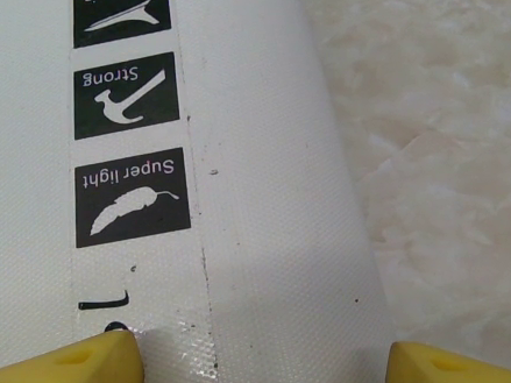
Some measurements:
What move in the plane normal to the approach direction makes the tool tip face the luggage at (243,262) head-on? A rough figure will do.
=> Left: 5 mm, up: 6 mm.
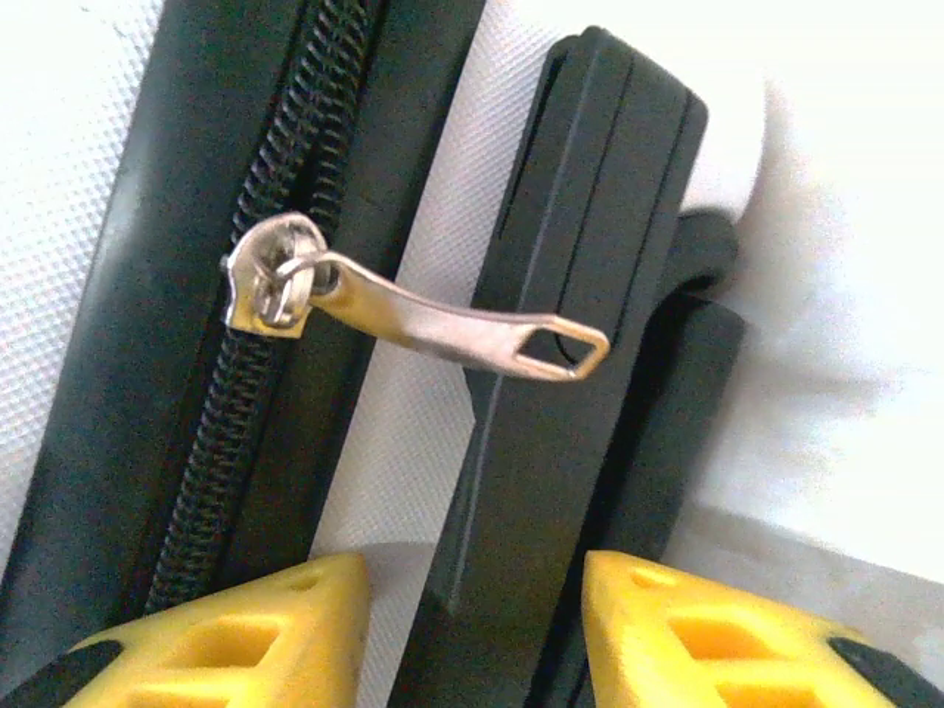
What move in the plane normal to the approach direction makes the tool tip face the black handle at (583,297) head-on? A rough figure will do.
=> Right: 16 mm, up: 44 mm.
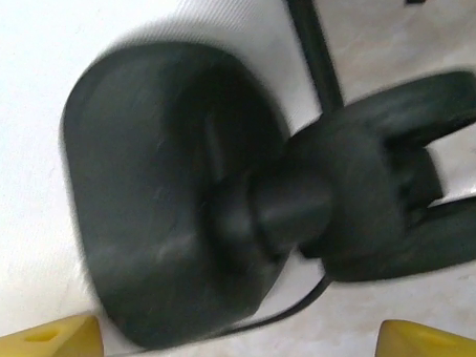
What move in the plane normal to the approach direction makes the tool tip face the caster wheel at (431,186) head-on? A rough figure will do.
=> Right: 40 mm, up: 34 mm.
